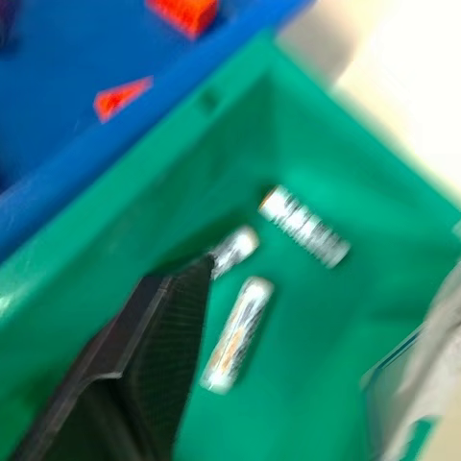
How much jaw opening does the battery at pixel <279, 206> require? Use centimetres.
roughly 1.6 centimetres

